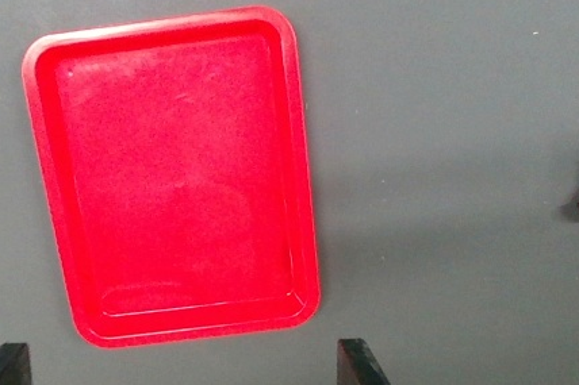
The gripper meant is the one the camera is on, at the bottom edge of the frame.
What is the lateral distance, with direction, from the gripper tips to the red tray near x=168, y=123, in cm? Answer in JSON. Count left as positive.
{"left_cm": 4.3}

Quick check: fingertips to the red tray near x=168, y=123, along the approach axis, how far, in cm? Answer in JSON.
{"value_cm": 38.5}

